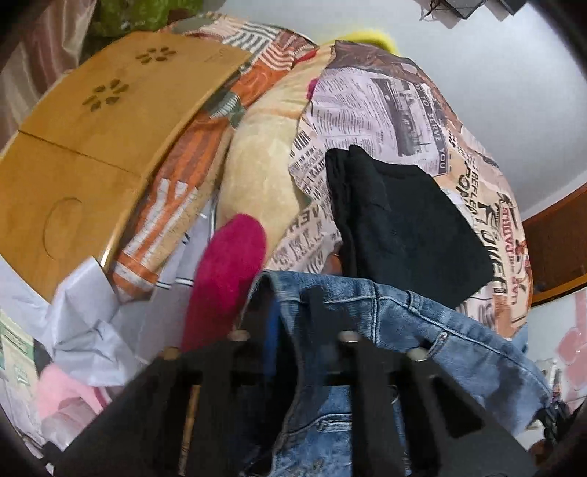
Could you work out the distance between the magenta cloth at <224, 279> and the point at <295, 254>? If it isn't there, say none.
Approximately 6cm.

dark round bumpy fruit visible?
No.

